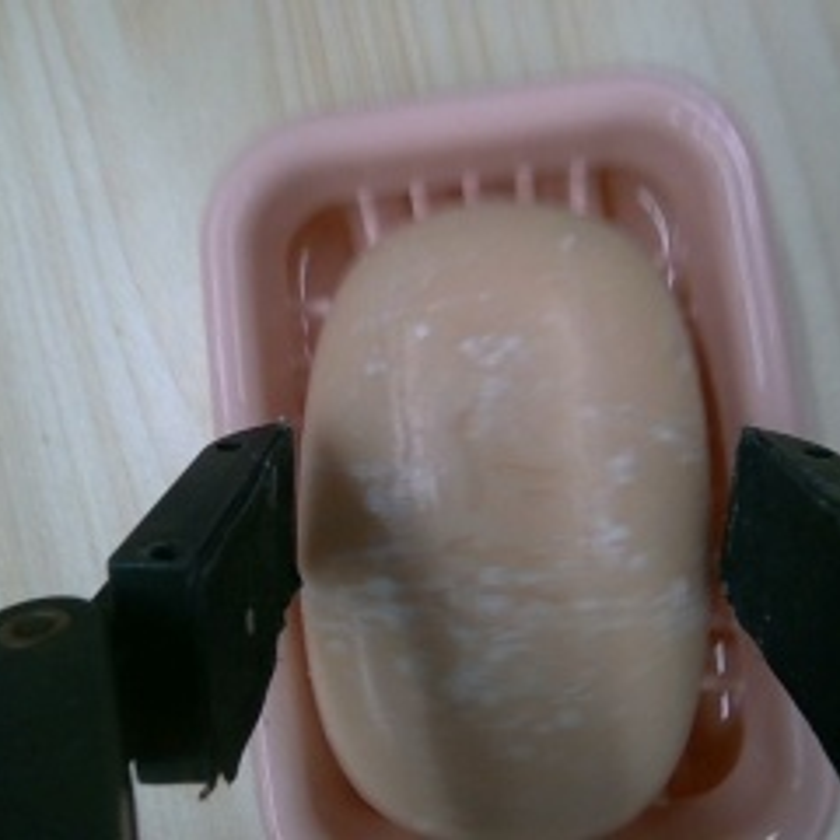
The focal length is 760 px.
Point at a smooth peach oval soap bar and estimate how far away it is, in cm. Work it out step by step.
Position in the image: (505, 477)
Opposite edges: (302, 523), (705, 523)
Apparent size = 705 − 302 = 403 px
Physical size ≈ 4.4 cm
Distance from the camera = focal length × physical size ÷ apparent size = 760 × 4.4 ÷ 403 = 8.3 cm
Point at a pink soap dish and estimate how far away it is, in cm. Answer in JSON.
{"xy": [614, 148], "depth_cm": 11.5}
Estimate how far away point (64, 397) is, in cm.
14.9
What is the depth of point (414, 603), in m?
0.081
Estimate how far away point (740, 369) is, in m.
0.113
